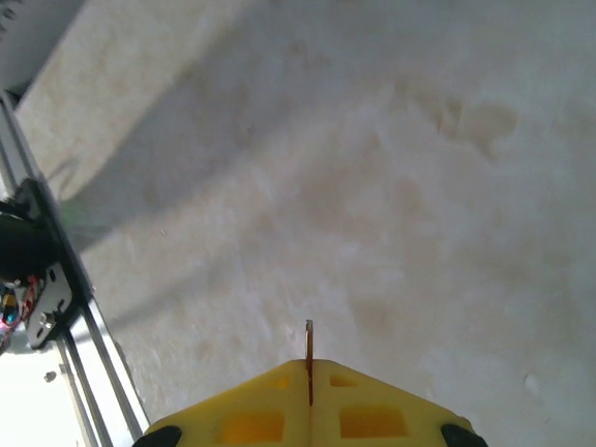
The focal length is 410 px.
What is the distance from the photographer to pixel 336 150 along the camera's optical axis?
0.26 m

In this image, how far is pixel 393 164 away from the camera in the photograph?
23.2 cm

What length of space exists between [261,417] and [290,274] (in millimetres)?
178

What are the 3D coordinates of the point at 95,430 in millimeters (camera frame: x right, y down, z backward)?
(-152, 156, -304)

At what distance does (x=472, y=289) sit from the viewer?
192 mm

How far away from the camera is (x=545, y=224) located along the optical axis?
0.600 feet

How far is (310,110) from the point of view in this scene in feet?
0.90

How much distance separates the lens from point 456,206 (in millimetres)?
206

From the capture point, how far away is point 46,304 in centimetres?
36.7

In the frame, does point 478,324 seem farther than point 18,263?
No

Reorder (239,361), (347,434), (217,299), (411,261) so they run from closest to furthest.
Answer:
(347,434)
(411,261)
(239,361)
(217,299)

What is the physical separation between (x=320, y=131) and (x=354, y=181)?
0.05 m

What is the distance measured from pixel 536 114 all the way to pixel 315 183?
12.6 centimetres

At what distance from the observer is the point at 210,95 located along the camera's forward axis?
0.34 metres

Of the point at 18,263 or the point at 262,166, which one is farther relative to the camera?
the point at 18,263

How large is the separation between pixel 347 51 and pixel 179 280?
7.84 inches

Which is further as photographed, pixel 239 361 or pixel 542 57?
pixel 239 361

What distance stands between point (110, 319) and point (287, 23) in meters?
0.27

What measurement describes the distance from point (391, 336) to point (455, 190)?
0.08 metres

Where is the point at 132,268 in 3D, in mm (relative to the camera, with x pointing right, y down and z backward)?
(-133, 36, -330)

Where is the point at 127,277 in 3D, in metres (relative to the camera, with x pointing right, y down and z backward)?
(-0.138, 0.044, -0.330)

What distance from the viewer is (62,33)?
585 mm

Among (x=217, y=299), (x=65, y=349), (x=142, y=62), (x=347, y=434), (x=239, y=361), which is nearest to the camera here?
(x=347, y=434)
